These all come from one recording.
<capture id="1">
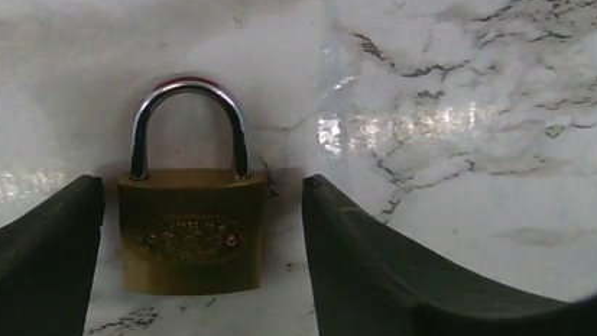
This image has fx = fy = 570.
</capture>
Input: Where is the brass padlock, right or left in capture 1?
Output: Left.
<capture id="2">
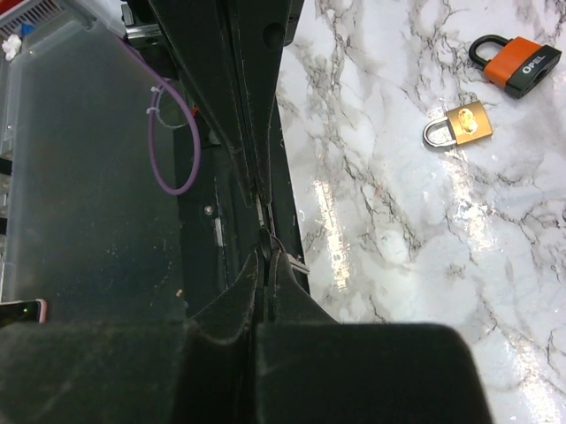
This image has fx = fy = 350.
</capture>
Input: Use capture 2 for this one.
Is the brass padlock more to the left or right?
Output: Right.
